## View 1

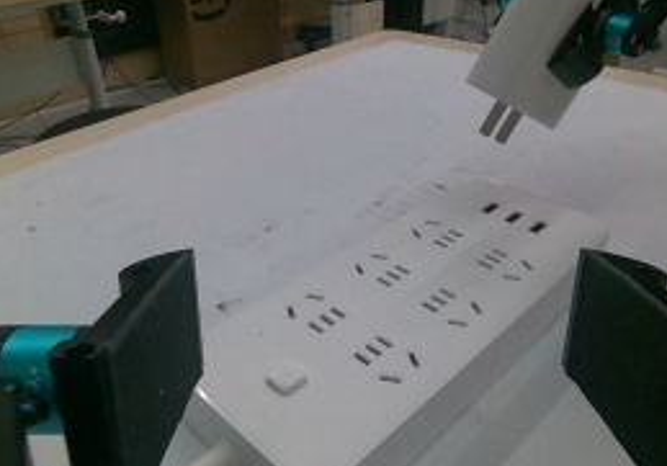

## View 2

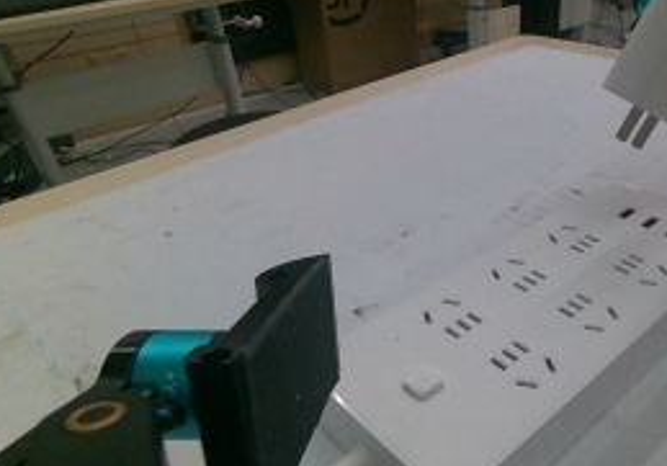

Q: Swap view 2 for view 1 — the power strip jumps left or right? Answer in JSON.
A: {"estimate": "left"}
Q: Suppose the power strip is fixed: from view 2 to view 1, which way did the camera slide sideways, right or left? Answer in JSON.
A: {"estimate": "right"}
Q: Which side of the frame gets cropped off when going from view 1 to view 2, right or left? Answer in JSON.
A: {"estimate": "right"}
